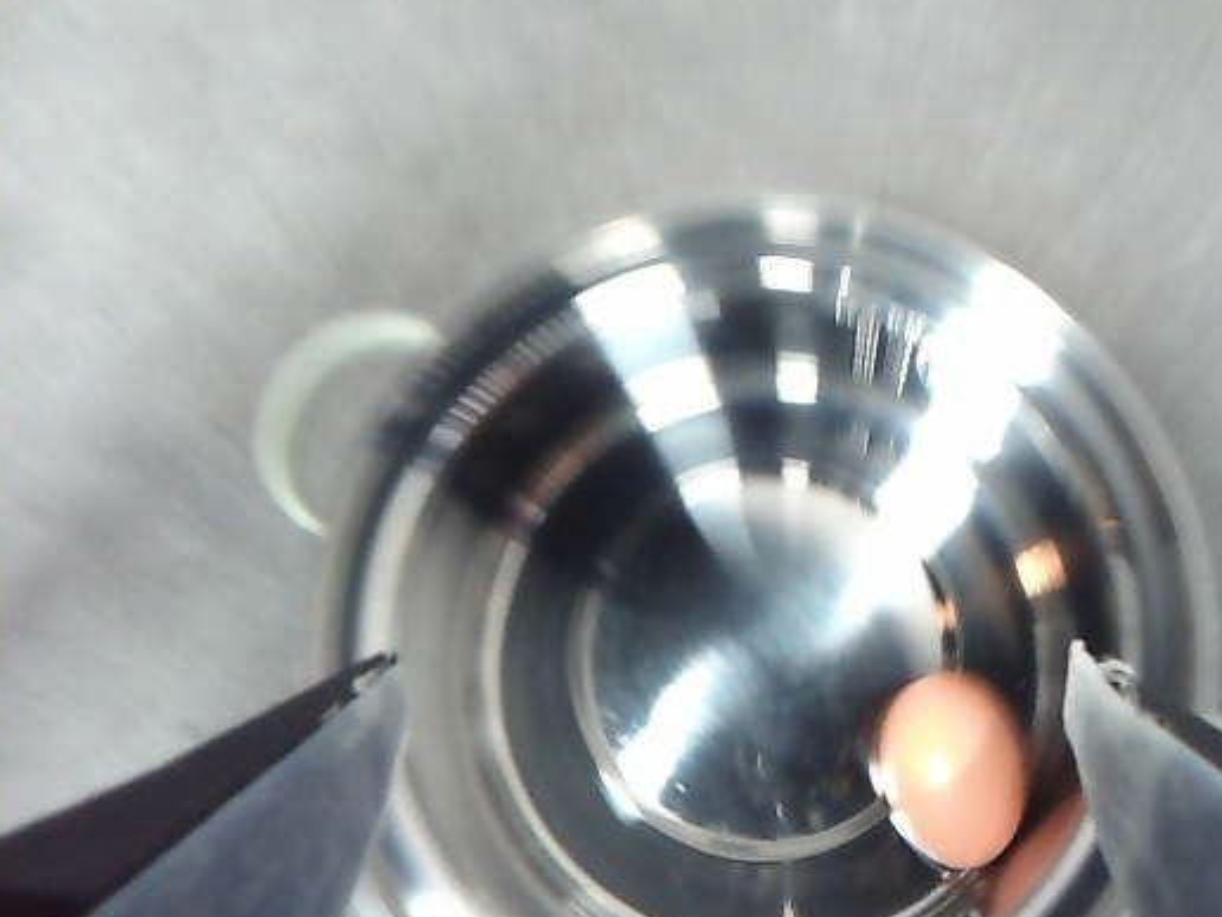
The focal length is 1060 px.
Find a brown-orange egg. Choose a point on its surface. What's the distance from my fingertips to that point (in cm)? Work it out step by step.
Where the fingertips would meet: at (756, 681), depth ~ 13.4 cm
Brown-orange egg: at (953, 771), depth ~ 31.1 cm
Ahead = object depth - fingertip depth = 31.1 - 13.4 = 17.7 cm
Right of the fingertips ~ 5.7 cm
Down from the fingertips ~ 6.0 cm
Total distance = sqrt(ahead**2 + right**2 + down**2) = sqrt(17.7**2 + 5.7**2 + 6.0**2) = 19.5 cm
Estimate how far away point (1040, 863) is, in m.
0.27
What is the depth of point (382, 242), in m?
0.45
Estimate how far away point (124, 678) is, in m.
0.42
